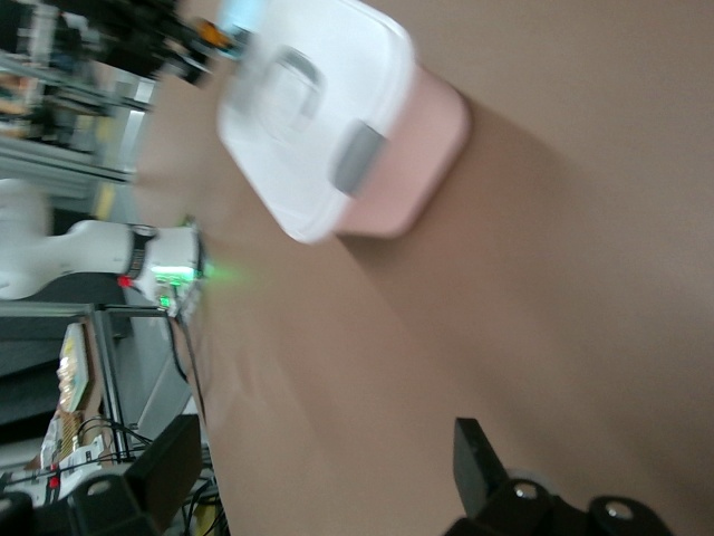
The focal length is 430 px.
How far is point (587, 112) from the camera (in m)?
0.403
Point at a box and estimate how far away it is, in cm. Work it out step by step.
Pixel: (335, 145)
Endpoints: (274, 217), (396, 21)
Size in the image = √((396 − 274)² + (217 − 21)²) = 231 px
True size ≈ 23.7 cm
Depth = focal length × true size ÷ size in the image = 430 × 23.7 ÷ 231 = 44.1 cm
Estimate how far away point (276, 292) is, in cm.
76.4
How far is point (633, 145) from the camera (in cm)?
37.3
